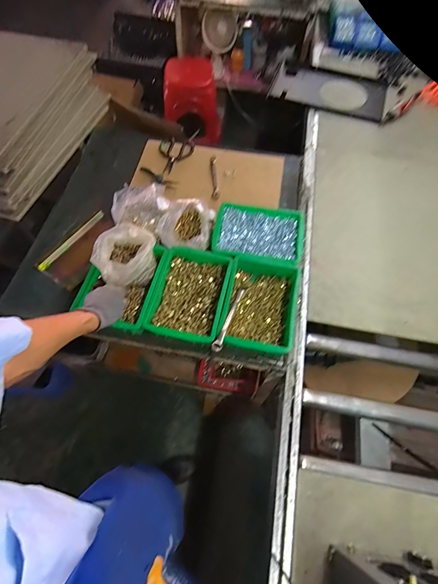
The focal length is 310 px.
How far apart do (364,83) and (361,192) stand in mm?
691

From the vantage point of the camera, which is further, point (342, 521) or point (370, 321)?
point (370, 321)

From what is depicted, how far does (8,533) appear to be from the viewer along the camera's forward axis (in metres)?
0.23

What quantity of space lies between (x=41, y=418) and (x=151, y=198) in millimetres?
1156

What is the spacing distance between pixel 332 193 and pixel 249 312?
54.9 cm

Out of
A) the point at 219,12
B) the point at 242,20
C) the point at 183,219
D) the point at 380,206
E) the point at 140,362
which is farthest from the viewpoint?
the point at 242,20

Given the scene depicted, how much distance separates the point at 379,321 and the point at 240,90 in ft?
6.46

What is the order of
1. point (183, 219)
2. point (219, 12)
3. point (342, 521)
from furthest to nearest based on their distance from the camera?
point (219, 12)
point (183, 219)
point (342, 521)

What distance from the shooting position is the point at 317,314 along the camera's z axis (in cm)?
82.8

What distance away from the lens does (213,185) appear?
102.6 centimetres

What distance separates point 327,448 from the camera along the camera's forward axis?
103.2 cm

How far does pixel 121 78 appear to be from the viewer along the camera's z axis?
201.0cm

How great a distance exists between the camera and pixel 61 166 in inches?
41.94

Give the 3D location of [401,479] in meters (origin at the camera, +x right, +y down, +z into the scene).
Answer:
(0.406, 0.418, 0.684)

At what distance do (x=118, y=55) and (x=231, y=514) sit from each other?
9.278ft

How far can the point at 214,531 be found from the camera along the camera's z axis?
1218 mm

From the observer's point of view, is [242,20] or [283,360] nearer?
[283,360]

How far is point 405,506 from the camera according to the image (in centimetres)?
63.8

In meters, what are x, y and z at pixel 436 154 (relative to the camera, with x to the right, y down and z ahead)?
(0.808, -0.511, 1.142)

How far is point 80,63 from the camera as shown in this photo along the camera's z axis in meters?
1.08

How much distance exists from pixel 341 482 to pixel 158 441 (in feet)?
3.02

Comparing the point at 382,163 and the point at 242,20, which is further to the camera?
the point at 242,20

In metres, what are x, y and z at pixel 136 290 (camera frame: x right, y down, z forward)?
(-0.217, -0.003, 0.811)
